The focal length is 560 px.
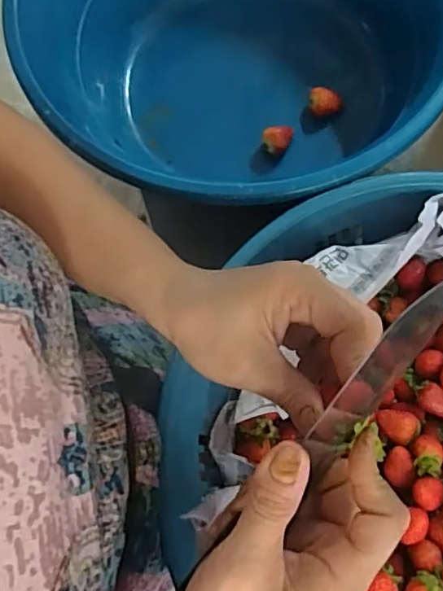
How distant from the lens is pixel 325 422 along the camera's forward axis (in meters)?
0.263

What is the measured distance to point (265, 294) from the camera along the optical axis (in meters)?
0.269

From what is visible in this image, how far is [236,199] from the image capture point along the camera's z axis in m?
0.411

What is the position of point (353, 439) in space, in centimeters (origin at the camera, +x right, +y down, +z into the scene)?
(6.2, 6.5, 25.4)

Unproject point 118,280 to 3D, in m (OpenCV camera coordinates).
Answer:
(-0.049, -0.009, 0.303)

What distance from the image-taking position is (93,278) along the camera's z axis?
31.1 cm

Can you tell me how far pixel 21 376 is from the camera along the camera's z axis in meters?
0.227

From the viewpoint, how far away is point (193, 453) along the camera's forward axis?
39.5 cm

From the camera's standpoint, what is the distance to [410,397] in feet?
1.392

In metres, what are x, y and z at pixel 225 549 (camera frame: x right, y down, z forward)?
(0.005, 0.100, 0.234)

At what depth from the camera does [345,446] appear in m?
0.256

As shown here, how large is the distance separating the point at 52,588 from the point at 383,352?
0.499ft

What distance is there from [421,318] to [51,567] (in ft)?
0.554

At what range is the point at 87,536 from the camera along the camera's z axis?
24.1 centimetres

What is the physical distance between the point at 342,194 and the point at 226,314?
0.588 feet

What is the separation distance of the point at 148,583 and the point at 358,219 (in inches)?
10.99

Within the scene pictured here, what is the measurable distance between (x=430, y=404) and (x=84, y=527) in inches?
10.42

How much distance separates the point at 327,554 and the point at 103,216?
0.675 ft
